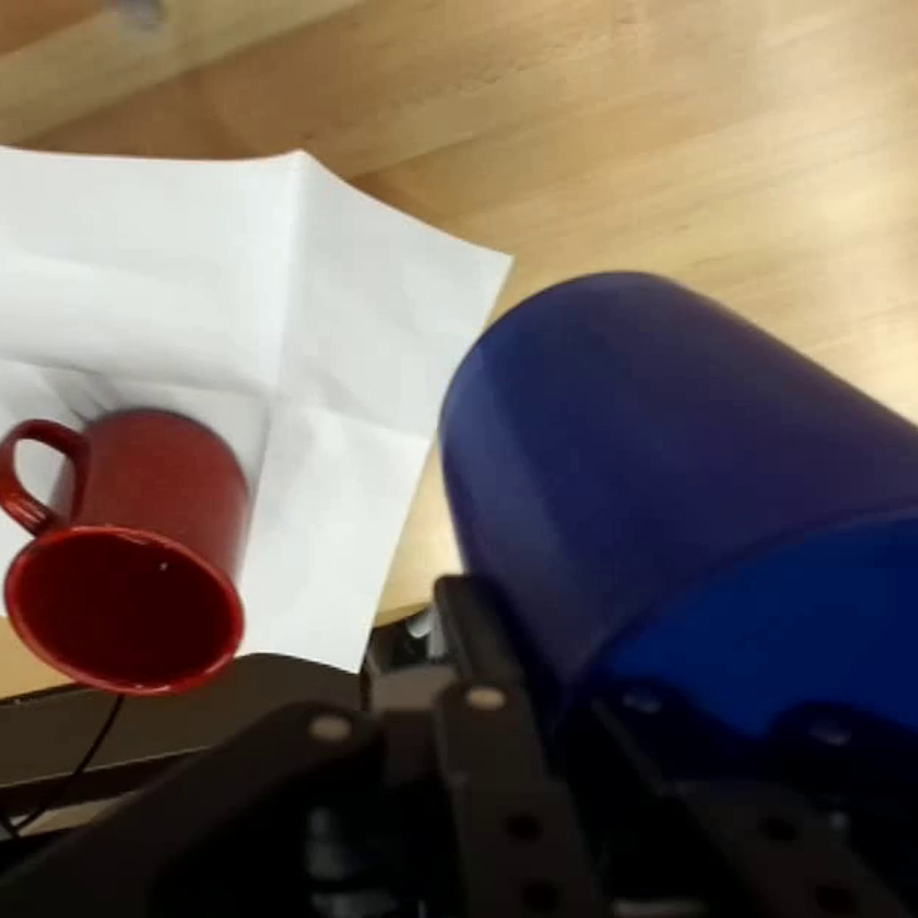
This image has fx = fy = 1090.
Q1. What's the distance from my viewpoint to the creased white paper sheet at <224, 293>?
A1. 36.2 centimeters

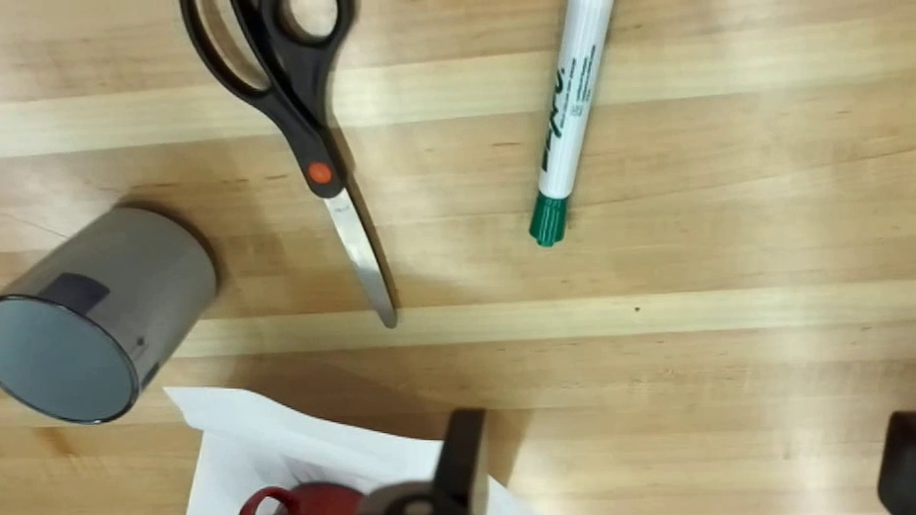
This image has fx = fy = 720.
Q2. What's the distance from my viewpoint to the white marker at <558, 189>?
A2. 34.5 centimeters

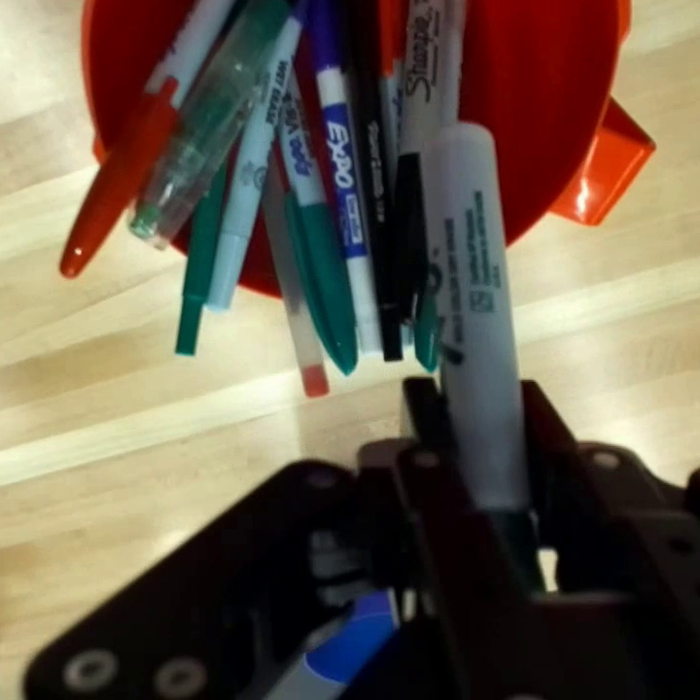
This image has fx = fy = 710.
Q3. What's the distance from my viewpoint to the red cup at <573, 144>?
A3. 20.7 centimeters

